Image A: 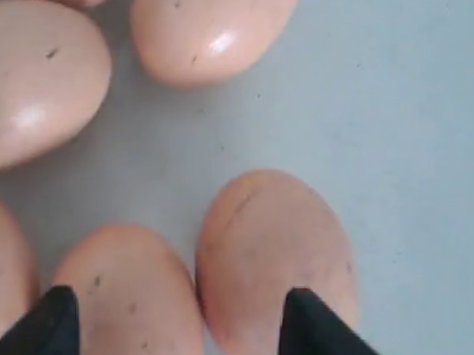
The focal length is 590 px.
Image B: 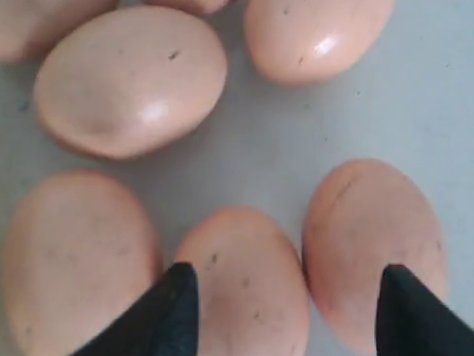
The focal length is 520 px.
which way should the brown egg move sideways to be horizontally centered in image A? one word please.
right
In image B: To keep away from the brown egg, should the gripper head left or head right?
right
